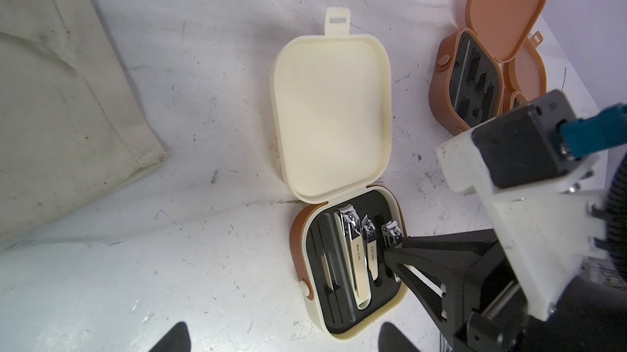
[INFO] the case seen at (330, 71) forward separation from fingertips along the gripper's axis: 13.6 centimetres.
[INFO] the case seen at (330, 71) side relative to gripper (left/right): Right.
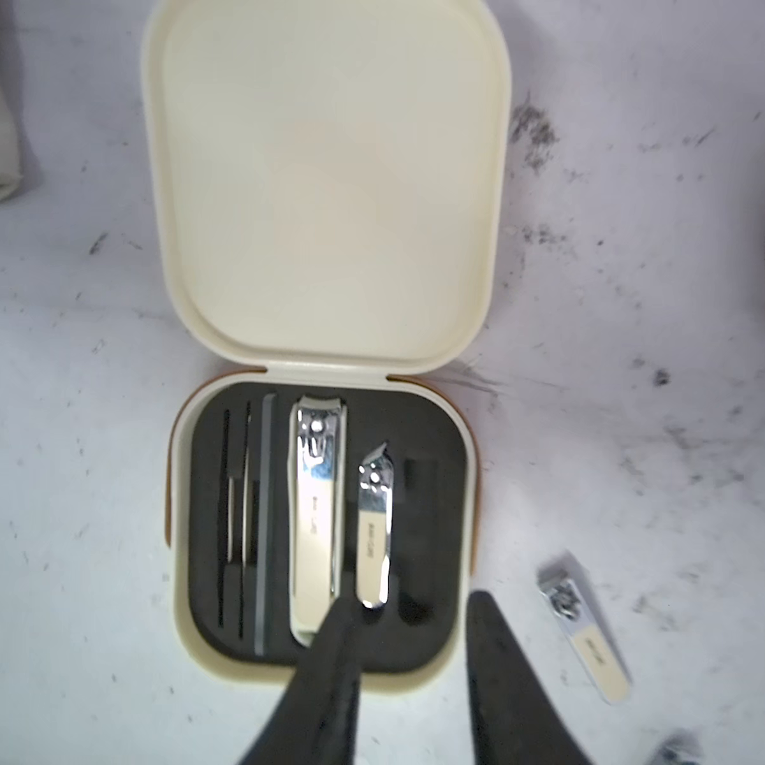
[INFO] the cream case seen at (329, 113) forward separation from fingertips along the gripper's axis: 9.0 centimetres.
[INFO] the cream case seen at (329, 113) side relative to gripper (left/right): Left.
